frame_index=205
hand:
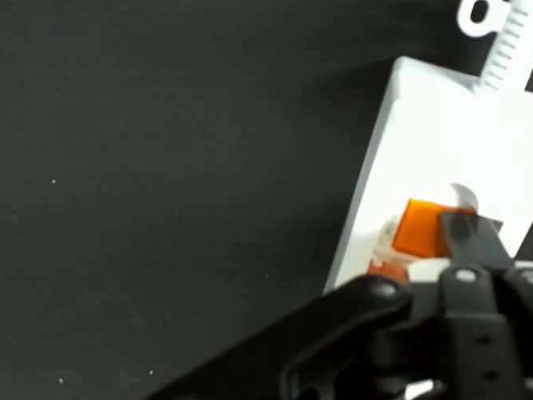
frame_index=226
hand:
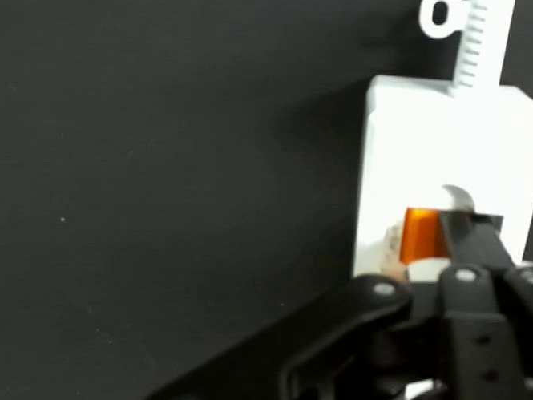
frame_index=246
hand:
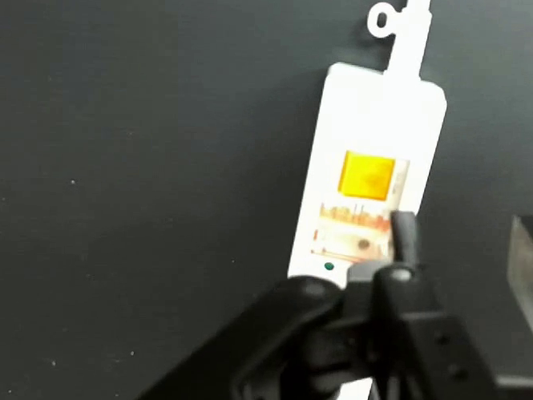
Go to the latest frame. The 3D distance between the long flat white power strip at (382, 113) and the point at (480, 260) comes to 9.7 centimetres.
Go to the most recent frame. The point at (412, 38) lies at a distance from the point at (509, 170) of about 8.0 centimetres.
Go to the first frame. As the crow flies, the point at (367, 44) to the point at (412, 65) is 1.9 centimetres.
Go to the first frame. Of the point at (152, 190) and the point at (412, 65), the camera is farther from the point at (152, 190).
